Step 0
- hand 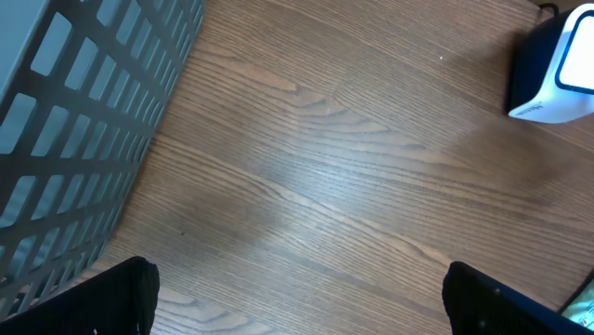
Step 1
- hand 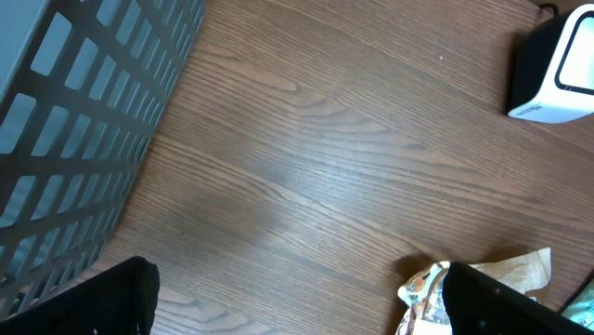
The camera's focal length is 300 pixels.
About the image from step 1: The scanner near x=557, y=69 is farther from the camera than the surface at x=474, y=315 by 26.8 cm.
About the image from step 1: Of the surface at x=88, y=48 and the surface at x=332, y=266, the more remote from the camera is the surface at x=332, y=266.
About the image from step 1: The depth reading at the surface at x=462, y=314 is 8.6 cm.
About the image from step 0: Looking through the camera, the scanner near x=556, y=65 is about 34.8 cm away.
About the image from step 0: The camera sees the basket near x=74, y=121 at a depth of 16.8 cm.
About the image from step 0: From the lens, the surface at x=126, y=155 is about 28.0 cm away.
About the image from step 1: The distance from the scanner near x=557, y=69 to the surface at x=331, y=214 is 31.5 cm.
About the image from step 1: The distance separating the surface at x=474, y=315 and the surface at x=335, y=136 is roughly 31.2 cm.
